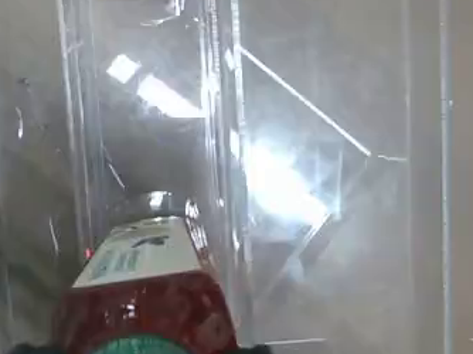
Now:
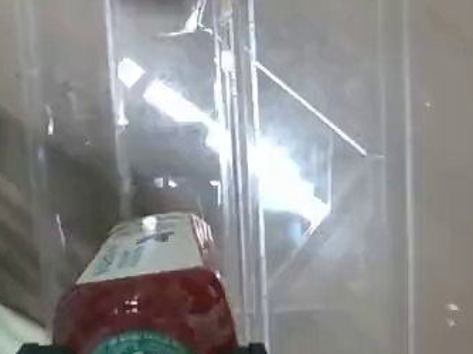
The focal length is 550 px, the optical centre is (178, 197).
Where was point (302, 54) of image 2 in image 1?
[302, 42]
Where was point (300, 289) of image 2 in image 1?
[300, 319]
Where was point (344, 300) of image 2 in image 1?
[352, 332]
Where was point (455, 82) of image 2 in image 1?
out of view
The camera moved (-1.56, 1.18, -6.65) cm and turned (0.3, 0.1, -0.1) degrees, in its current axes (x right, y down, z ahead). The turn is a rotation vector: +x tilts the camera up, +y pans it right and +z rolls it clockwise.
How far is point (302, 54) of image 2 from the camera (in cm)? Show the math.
Same point in image 1: (302, 42)
Lens distortion: small
Without the rotation = (302, 42) rotated by (-0.3, -0.1, 0.1) degrees = (301, 45)
Shift in y = 45 - 54 = -9 px, too small to triangulate
Depth ≈ 42.8 cm
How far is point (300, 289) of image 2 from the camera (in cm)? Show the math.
Same point in image 1: (300, 319)
Lens distortion: small
Without the rotation = (300, 319) rotated by (-0.3, -0.1, 0.1) degrees = (299, 322)
Shift in y = 322 - 289 = 33 px
Pixels from centre = 322 - 197 = 125 px
Depth = (focal length * move down - pixels from centre * move ahead) / shift = (550 * 1.18 - 125 * (-6.65)) / 33 = (649 - (-831.25)) / 33 = 1480.25 / 33 = 44.9 cm
